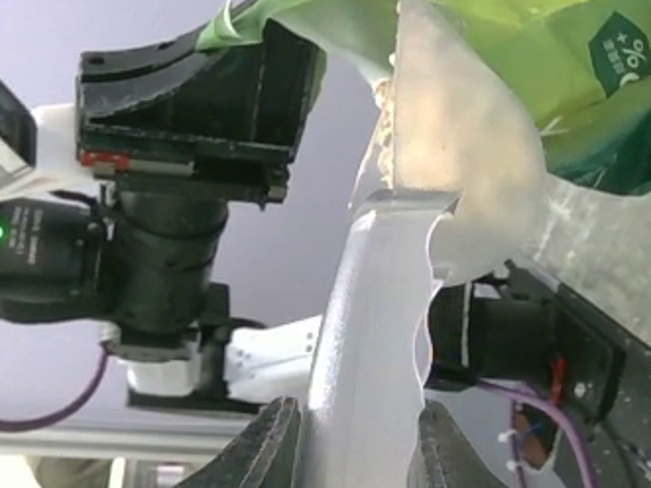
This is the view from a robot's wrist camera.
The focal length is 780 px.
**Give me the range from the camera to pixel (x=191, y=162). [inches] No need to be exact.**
14

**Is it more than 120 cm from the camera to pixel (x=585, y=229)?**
No.

